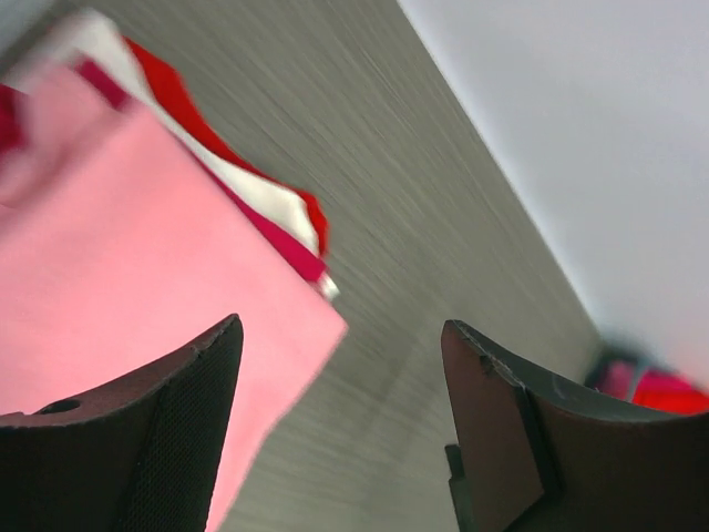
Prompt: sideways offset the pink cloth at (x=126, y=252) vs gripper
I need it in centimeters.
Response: Left 11.7 cm

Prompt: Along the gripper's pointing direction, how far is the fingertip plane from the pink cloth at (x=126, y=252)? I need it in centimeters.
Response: 7.2 cm

